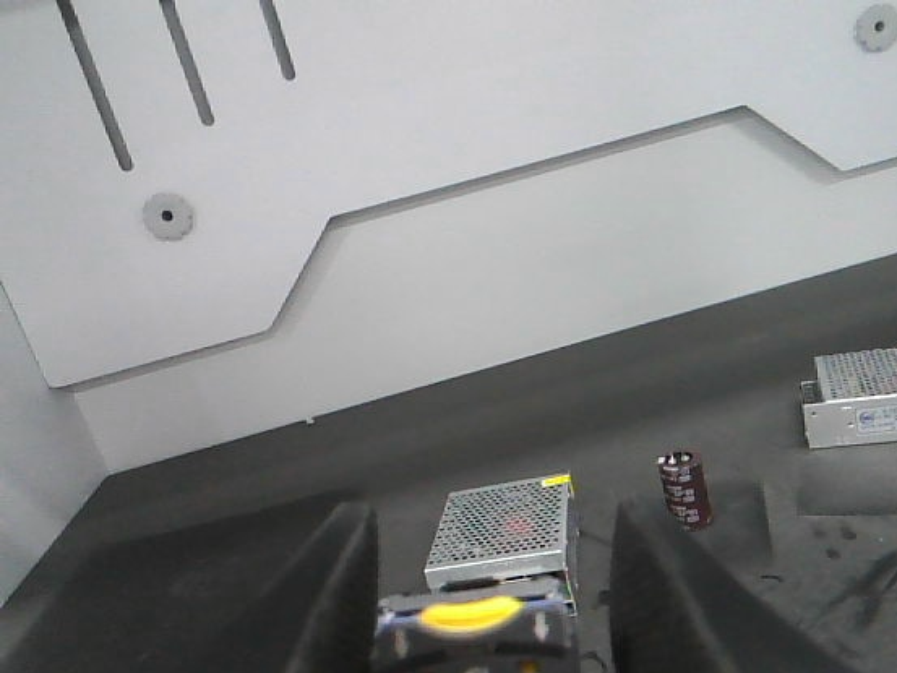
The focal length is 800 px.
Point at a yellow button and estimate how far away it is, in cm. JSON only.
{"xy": [477, 615], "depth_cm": 10.8}
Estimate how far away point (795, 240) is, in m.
1.031
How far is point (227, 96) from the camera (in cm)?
85.8
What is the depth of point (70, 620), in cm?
68.3
